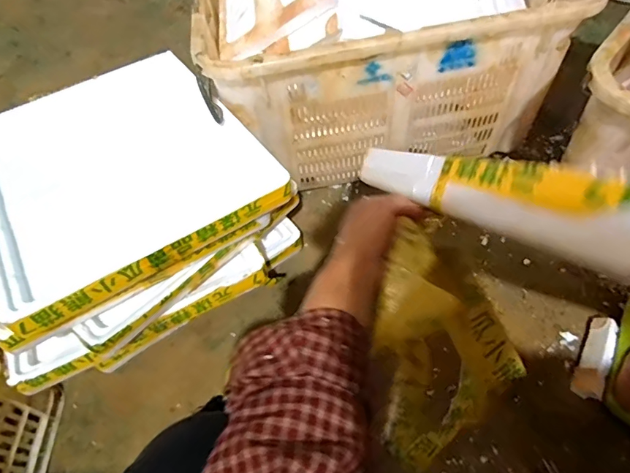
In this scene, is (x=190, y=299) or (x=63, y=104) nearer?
(x=190, y=299)

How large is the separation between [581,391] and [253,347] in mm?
628

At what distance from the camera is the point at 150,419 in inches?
29.65

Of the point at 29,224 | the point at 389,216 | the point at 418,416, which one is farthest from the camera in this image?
the point at 418,416

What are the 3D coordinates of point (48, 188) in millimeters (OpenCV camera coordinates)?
(-410, -73, 673)

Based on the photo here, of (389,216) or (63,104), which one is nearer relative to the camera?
(389,216)

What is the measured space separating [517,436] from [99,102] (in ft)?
2.883

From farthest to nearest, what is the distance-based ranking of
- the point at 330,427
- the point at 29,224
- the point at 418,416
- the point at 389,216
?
the point at 418,416, the point at 29,224, the point at 389,216, the point at 330,427

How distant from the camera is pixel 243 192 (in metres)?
0.643

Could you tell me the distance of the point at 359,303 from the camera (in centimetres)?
37.4

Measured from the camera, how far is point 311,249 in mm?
918

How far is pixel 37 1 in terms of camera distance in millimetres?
1513

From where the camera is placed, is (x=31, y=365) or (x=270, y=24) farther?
(x=270, y=24)

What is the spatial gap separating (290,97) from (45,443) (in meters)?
0.697

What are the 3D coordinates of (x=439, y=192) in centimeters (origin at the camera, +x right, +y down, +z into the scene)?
(11.0, -3.9, 39.6)

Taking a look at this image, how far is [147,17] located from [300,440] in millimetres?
1482

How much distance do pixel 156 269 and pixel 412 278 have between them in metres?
0.365

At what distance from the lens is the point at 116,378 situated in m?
0.793

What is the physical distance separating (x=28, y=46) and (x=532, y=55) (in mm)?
1460

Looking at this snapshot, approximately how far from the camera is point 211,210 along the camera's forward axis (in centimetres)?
62.5

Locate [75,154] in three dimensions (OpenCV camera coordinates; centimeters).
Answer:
(-38.9, -13.3, 71.0)

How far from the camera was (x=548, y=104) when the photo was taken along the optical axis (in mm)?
1052

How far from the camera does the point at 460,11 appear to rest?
88.1cm
